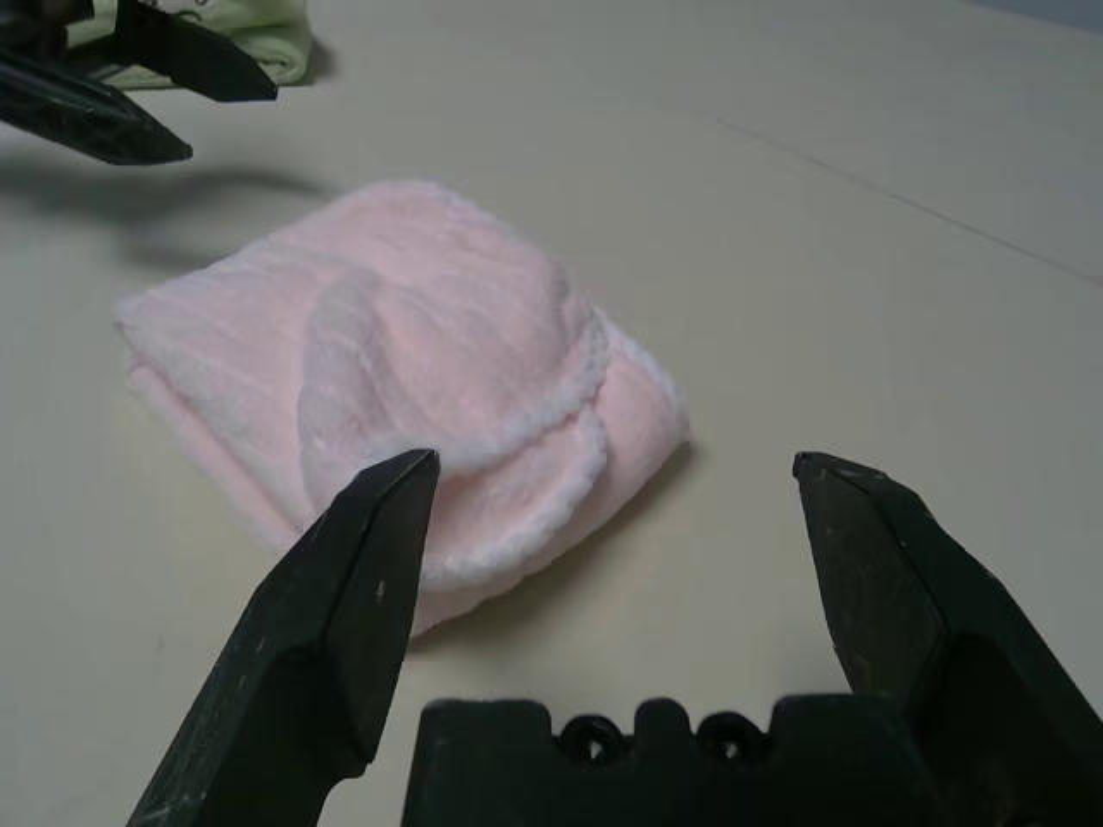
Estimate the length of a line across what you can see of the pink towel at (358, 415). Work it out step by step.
True size ≈ 12.6 cm
Endpoints: (245, 514), (543, 255)
Size in pixels = √((543 − 245)² + (514 − 255)²) = 395 px
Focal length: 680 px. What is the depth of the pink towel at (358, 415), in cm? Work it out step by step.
Distance = focal length × true size / size in pixels = 680 × 12.6 / 395 = 21.7 cm
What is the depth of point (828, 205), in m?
0.39
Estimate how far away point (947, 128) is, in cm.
51.0
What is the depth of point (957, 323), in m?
0.31
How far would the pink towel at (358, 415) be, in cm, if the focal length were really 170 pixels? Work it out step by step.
Distance = focal length × true size / size in pixels = 170 × 12.6 / 395 = 5.4 cm
